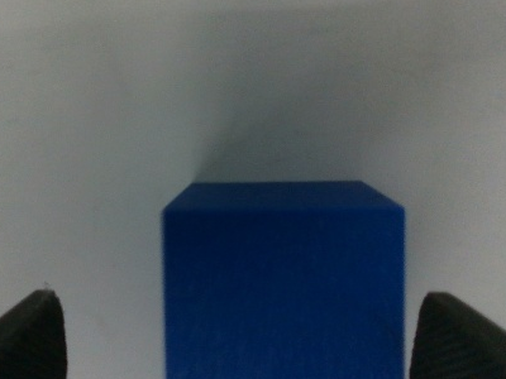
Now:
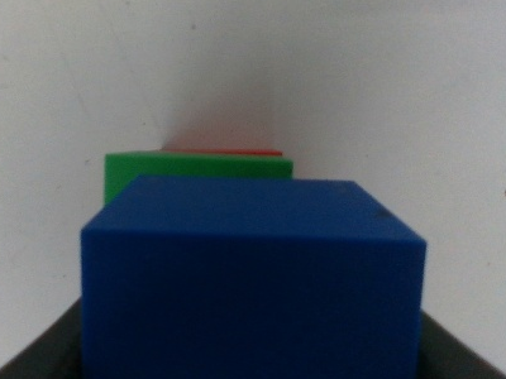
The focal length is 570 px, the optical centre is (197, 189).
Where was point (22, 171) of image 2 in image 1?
out of view
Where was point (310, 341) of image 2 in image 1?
moved
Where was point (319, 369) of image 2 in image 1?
moved
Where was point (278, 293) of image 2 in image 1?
moved
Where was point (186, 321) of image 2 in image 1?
moved
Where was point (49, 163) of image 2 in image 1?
out of view
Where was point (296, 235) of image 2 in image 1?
on the gripper
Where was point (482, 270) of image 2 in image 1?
out of view
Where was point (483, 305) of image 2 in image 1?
out of view
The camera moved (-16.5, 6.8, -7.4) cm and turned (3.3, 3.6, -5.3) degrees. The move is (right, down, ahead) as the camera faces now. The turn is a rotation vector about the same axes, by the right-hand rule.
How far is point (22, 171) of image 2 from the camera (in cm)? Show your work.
Match in image 1: out of view, so can't triangulate
Depth by eye: about 24.7 cm
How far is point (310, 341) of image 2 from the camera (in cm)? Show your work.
Match in image 1: it moved, so can't triangulate
Depth by eye: about 9.5 cm
